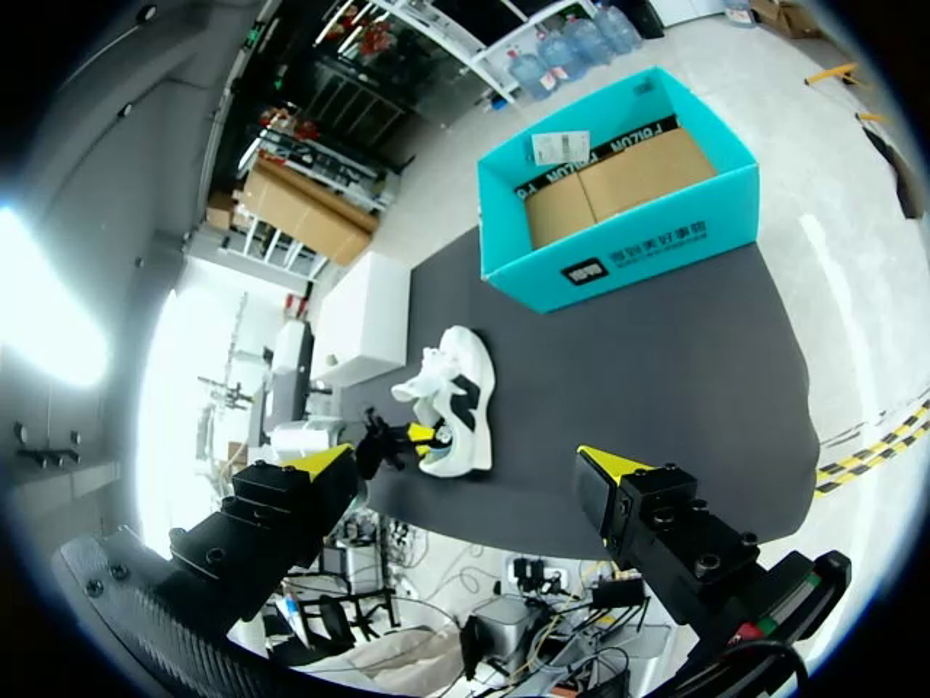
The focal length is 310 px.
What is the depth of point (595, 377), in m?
0.432
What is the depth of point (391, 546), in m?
1.762
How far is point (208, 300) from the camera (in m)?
3.441
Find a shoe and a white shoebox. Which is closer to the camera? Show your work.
Shoe: pixel (451, 391), depth ≈ 51.7 cm
White shoebox: pixel (359, 345), depth ≈ 70.4 cm
Comparison: 51.7 < 70.4
Closer to the camera: shoe
